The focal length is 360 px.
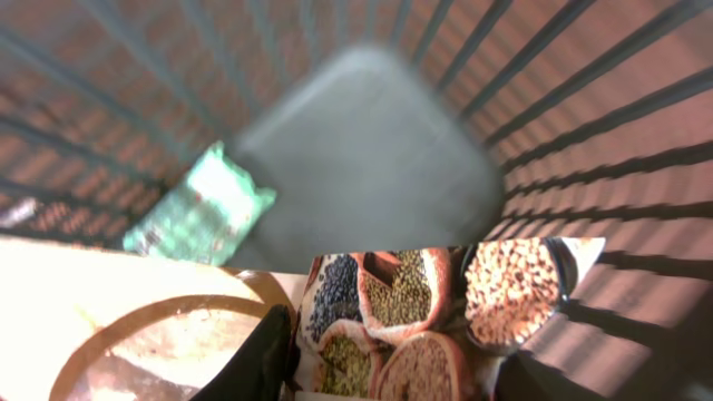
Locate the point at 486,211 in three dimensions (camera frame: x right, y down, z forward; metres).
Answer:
(0.127, 0.009, 0.357)

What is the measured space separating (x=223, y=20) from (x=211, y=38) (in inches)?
0.55

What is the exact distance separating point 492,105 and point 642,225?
15.0cm

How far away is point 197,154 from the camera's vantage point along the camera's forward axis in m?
0.322

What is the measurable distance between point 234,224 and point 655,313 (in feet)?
0.960

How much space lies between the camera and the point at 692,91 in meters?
0.178

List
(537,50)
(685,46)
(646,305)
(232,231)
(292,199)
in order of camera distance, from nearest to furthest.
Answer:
(646,305) < (685,46) < (537,50) < (232,231) < (292,199)

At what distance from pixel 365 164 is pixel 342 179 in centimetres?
2.8

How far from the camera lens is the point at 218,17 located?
0.738ft

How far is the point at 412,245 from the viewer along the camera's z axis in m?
0.353

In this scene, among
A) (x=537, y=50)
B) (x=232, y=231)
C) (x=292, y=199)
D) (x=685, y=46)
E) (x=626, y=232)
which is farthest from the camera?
(x=292, y=199)

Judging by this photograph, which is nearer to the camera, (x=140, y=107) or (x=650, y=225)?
(x=650, y=225)

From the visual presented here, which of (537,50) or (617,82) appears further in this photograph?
(537,50)

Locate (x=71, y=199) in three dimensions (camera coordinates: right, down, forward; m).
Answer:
(-0.201, -0.001, 0.251)

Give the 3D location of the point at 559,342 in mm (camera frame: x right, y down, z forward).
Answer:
(95, 66, 169)

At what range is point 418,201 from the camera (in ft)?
1.177

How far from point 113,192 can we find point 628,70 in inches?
13.89

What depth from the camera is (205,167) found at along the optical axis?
0.324 m

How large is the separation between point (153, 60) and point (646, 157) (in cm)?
29.5

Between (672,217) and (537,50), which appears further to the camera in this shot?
(537,50)

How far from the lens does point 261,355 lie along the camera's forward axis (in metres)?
0.067

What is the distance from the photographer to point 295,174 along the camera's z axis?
355mm

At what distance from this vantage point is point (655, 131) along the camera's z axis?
20.0cm
